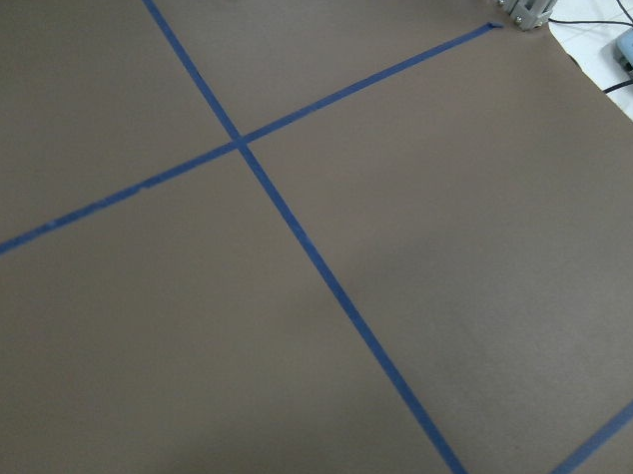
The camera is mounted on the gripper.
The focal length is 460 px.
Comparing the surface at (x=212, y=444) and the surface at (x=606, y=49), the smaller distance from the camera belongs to the surface at (x=212, y=444).
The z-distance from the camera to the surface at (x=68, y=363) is thirty-six centimetres.
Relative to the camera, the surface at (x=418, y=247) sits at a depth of forty-three centimetres.
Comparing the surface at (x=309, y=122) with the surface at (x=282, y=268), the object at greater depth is the surface at (x=309, y=122).
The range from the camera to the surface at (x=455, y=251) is forty-three centimetres.
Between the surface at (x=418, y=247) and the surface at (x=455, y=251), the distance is four centimetres.
